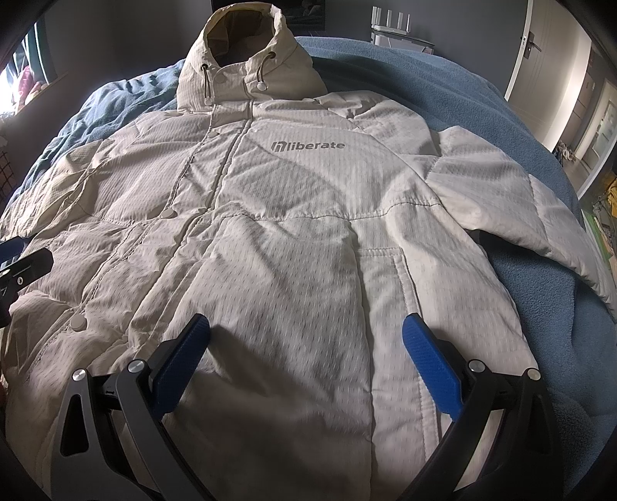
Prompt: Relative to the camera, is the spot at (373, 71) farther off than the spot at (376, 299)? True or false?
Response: True

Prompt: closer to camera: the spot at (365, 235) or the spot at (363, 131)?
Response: The spot at (365, 235)

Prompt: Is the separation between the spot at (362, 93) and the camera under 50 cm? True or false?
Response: True

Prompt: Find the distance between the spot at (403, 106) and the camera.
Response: 28.9 cm

